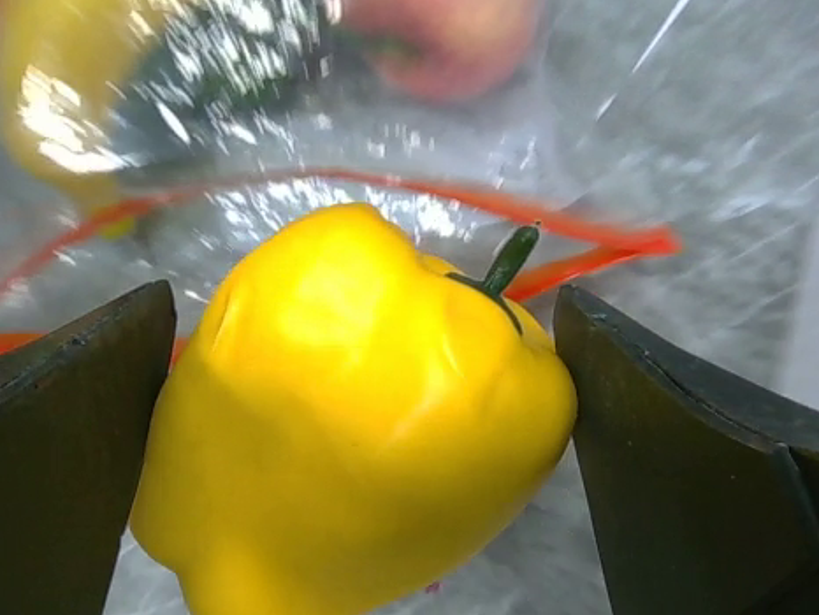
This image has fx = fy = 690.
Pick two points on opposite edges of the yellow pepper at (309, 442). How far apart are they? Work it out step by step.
Physical span ≈ 7.7 cm
Opposite edges: (153, 558), (504, 299)
Span in pixels = √((504 - 153)² + (558 - 299)²) = 436 px
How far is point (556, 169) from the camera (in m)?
0.265
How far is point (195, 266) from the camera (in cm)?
25.6
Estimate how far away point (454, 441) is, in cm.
10.5
